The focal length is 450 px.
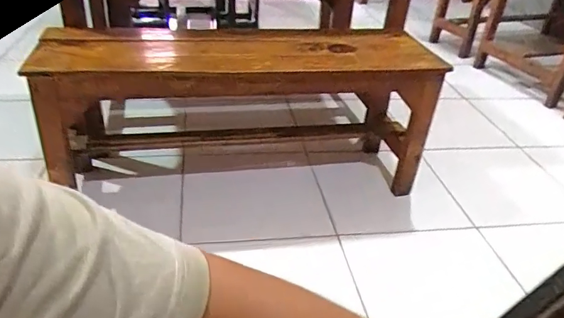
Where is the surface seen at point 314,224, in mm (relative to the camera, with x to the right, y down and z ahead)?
(114, 231, 1571)

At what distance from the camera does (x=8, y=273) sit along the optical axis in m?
0.200

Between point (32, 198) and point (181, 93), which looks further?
point (181, 93)

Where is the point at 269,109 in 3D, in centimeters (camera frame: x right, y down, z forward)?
(-5.1, -19.4, 175.7)

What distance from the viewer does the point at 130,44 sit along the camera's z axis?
1095 millimetres

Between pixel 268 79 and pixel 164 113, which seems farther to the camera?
pixel 164 113

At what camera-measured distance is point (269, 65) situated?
101.4 cm

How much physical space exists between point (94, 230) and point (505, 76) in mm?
2359

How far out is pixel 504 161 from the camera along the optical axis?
5.267 feet

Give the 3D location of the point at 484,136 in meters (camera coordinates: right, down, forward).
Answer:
(0.748, -0.082, 1.649)

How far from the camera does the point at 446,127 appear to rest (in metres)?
1.706

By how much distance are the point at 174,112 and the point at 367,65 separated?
2.591ft

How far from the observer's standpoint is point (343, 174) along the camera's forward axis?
4.831 feet

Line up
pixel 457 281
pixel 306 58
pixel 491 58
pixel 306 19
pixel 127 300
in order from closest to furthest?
1. pixel 127 300
2. pixel 306 58
3. pixel 457 281
4. pixel 491 58
5. pixel 306 19

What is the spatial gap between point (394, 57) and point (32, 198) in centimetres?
105.5

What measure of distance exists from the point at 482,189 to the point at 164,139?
114.9 cm

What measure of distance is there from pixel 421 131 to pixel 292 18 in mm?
1514

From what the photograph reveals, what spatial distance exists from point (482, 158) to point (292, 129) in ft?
2.525

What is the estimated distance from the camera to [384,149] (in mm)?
1520

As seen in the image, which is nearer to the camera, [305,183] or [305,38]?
[305,38]

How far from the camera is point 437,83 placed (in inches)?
46.25

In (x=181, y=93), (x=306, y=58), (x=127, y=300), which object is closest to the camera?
(x=127, y=300)

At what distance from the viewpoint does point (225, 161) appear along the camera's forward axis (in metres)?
1.484
